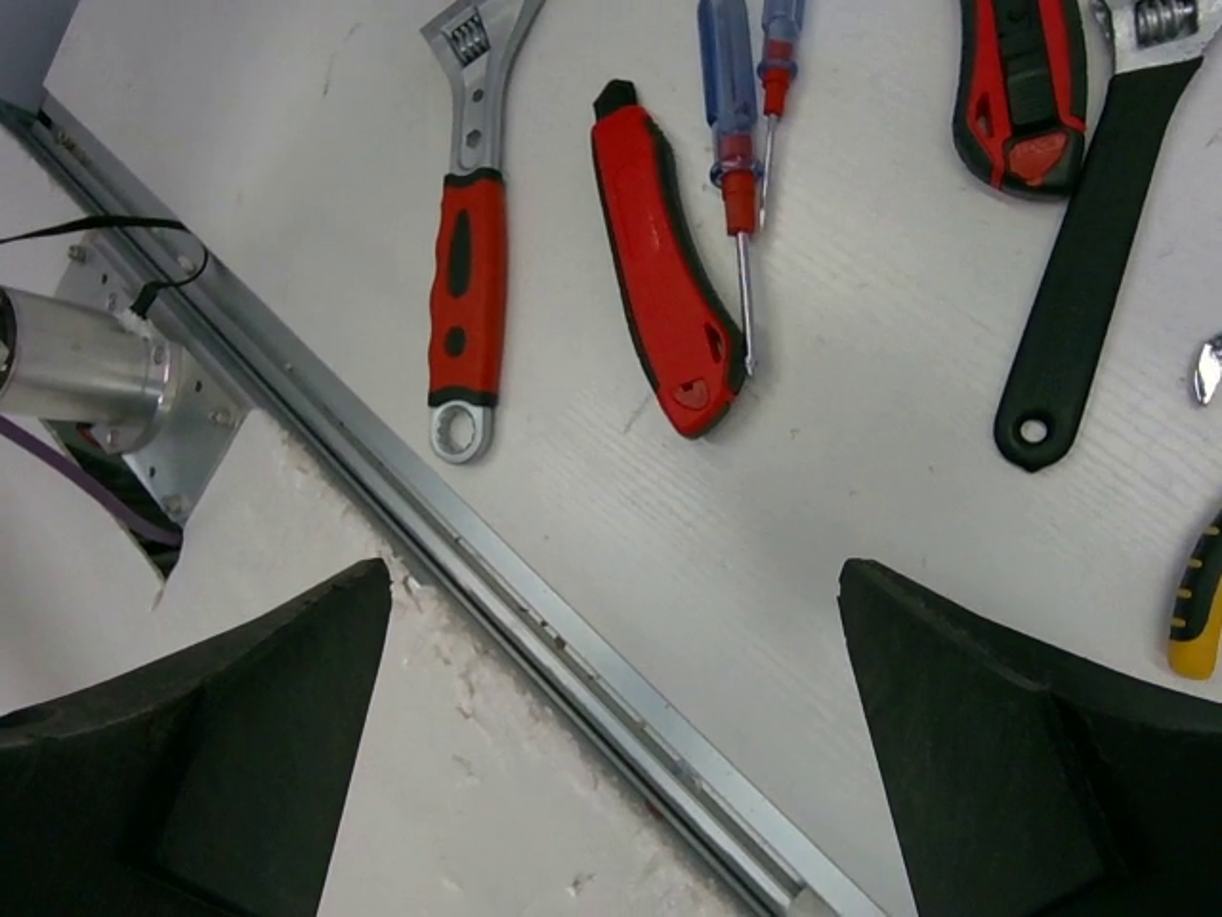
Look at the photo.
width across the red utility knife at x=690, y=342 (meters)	0.032
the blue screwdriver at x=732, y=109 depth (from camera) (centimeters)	28.6
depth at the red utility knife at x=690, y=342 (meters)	0.282
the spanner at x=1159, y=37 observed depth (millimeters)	234
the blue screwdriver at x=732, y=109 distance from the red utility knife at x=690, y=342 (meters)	0.092
